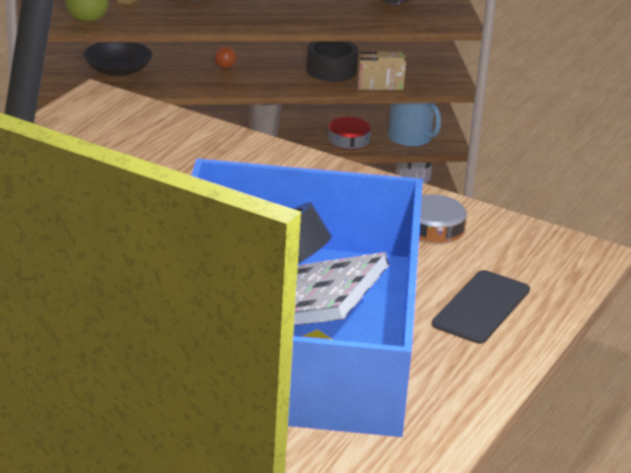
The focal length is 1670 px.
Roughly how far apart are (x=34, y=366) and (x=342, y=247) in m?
0.881

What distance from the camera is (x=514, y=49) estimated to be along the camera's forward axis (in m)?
4.432

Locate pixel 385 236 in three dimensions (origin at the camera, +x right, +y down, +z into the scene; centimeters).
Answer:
(9.4, -0.1, 223.6)

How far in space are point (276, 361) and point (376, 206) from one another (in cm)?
95.2

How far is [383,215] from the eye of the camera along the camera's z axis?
2220 millimetres

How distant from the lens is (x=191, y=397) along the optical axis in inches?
52.81

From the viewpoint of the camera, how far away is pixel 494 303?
2155 mm

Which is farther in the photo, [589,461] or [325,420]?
[589,461]

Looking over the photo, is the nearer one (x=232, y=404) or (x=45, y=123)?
(x=232, y=404)

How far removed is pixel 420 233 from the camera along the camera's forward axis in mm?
2283

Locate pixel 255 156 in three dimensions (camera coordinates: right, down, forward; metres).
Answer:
(-0.088, -0.119, 2.477)

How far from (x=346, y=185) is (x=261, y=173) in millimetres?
113

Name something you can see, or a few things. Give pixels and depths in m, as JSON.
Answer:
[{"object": "phone", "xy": [480, 306], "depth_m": 2.146}]

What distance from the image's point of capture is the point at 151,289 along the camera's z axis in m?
1.311

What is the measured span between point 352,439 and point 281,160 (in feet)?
2.191

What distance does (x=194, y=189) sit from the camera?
1.248 meters

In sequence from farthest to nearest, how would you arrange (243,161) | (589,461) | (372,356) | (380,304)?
(589,461) → (243,161) → (380,304) → (372,356)

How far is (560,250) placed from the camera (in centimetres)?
229.3
